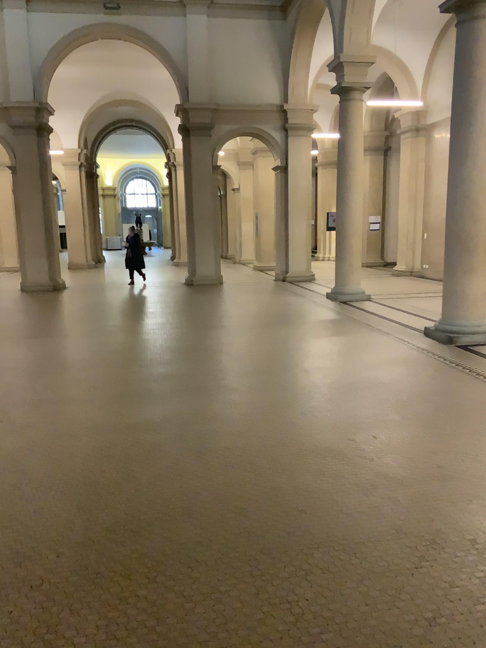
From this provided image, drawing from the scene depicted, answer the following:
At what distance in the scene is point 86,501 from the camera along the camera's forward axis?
10.2ft

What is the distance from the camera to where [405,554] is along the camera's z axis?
255 centimetres

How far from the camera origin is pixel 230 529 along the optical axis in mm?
2791

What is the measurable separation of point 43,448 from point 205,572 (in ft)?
6.23

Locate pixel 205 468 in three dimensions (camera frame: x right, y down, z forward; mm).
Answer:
(-239, 980, 3488)

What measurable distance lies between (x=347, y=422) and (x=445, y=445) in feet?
2.47

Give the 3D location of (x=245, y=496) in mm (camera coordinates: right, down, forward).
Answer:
(21, 1039, 3125)

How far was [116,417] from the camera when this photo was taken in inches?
174

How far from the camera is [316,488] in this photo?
3197 mm

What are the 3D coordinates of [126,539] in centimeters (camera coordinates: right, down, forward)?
(-58, 112, 272)

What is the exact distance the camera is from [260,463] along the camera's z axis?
11.6ft

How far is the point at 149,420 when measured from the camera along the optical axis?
14.3ft

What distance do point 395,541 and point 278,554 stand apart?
0.59 meters

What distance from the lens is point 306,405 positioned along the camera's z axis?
4.62m

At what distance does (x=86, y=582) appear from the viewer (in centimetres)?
240

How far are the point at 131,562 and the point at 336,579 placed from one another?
3.12ft
